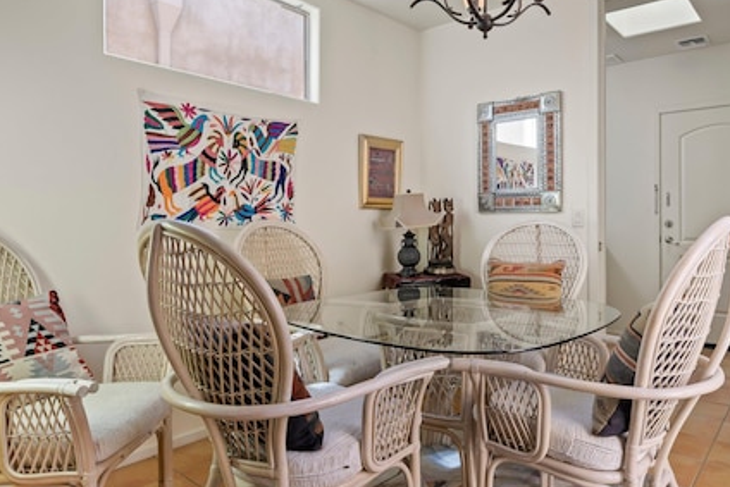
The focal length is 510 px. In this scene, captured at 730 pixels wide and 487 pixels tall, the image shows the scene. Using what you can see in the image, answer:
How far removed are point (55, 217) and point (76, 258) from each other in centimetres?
19

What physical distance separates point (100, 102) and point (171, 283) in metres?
1.47

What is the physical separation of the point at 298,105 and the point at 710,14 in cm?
289

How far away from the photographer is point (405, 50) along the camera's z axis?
12.4 feet

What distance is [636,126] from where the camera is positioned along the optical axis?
4207mm

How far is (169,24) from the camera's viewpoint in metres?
2.64

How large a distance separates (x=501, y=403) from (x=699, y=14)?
130 inches

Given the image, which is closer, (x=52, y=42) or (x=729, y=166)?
(x=52, y=42)

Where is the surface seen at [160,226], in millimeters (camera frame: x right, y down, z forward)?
(-467, -45, 1262)

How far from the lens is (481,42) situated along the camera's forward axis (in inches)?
139

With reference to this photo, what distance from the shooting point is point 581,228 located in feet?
10.1

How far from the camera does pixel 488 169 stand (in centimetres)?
354

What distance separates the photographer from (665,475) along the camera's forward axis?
145cm

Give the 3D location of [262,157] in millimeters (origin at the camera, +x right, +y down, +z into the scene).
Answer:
(-559, -492, 2924)

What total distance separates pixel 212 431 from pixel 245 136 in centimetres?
183

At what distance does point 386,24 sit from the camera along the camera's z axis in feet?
11.9

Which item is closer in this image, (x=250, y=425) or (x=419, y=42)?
(x=250, y=425)

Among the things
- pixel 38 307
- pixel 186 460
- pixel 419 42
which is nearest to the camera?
pixel 38 307

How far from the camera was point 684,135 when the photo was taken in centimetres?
391

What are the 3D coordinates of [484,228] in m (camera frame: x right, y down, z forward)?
(0.88, -0.12, 3.60)

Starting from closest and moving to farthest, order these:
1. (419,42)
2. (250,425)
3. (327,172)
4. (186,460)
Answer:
(250,425) < (186,460) < (327,172) < (419,42)

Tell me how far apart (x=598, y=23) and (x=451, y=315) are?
2.18m
